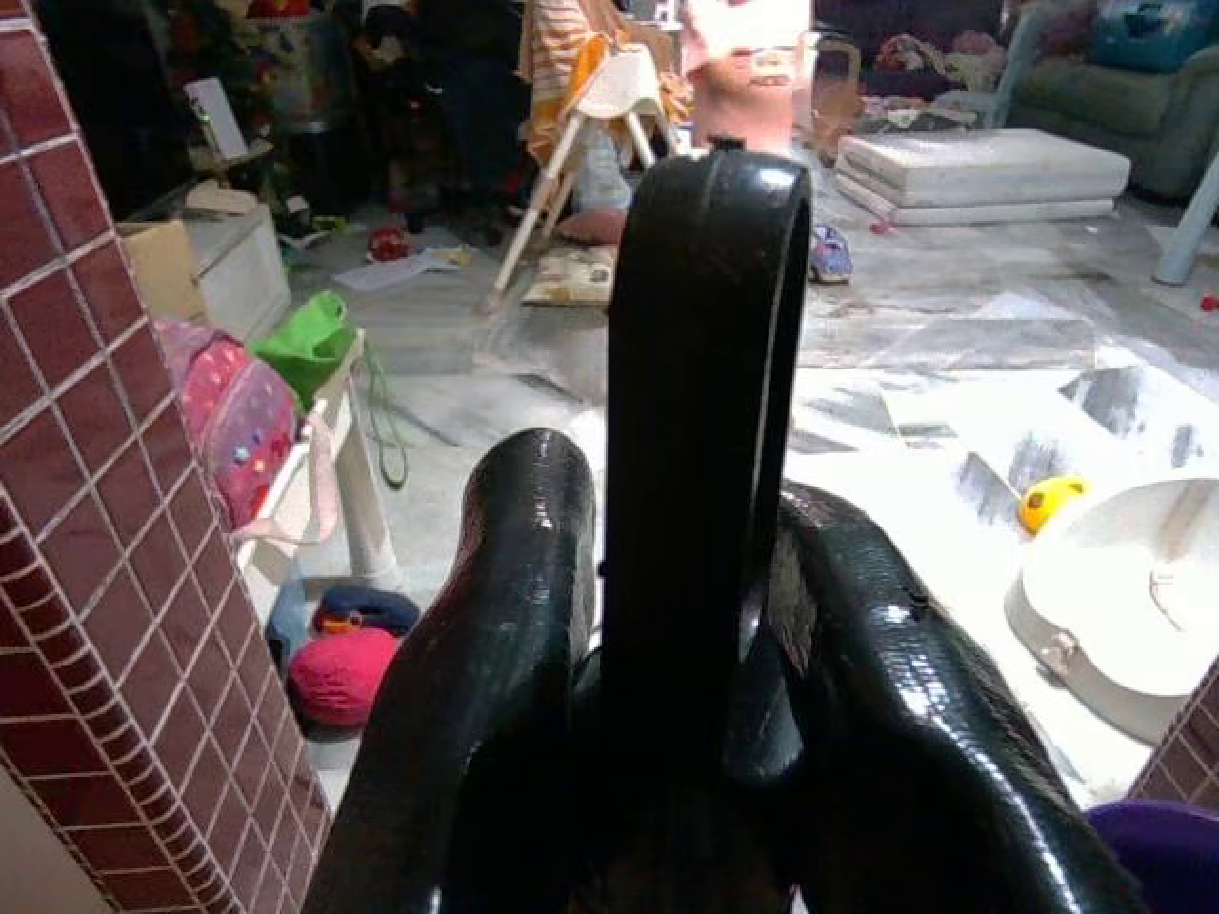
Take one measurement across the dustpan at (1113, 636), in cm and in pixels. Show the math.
Physical span ≈ 32.4 cm
Endpoints: (1113, 494), (1113, 722)
Span in the image = 722 − 494 = 228 px
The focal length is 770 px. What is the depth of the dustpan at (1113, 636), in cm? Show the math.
Distance = focal length × physical span ÷ span in the image = 770 × 32.4 ÷ 228 = 109.4 cm
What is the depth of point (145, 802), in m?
0.449
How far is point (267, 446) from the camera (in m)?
0.781
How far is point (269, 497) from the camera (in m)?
0.773
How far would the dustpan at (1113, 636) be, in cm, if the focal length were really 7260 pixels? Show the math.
Distance = focal length × physical span ÷ span in the image = 7260 × 32.4 ÷ 228 = 1031.7 cm
